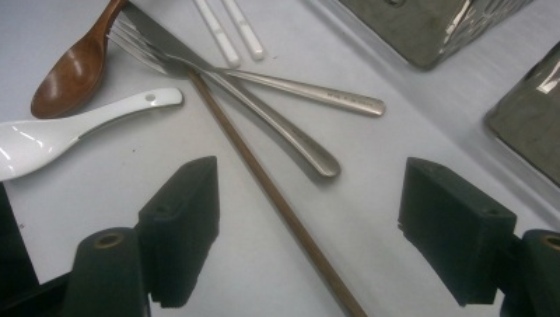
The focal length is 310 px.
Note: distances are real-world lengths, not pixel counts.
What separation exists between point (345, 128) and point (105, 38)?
178 millimetres

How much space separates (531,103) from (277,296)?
0.541 ft

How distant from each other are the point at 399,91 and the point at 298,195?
99mm

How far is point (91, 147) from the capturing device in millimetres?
200

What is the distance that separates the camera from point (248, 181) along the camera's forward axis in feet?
0.60

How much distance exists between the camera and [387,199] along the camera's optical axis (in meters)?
0.17

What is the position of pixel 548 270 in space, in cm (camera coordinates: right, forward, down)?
(4.9, 5.5, 2.0)

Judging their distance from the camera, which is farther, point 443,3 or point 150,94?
point 150,94

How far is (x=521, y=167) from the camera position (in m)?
0.18

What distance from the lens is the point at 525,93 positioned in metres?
0.16

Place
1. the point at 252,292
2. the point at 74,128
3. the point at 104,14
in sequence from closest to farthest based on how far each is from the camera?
1. the point at 252,292
2. the point at 74,128
3. the point at 104,14

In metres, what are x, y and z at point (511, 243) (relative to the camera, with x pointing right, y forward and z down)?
(0.052, 0.067, 0.019)

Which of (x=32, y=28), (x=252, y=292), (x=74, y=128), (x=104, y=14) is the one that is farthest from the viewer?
(x=32, y=28)

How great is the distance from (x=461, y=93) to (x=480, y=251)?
0.16 m

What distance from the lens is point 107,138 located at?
202mm

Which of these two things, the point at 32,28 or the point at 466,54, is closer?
the point at 466,54

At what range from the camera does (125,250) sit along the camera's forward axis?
0.06 meters

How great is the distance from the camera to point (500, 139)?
0.18 metres

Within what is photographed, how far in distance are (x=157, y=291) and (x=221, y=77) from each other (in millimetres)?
160

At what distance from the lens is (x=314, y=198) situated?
0.18 m

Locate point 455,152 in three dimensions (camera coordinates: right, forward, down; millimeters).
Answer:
(107, 184, -4)

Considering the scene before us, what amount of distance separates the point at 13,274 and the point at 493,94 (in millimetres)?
310

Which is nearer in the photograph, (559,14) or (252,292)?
(252,292)
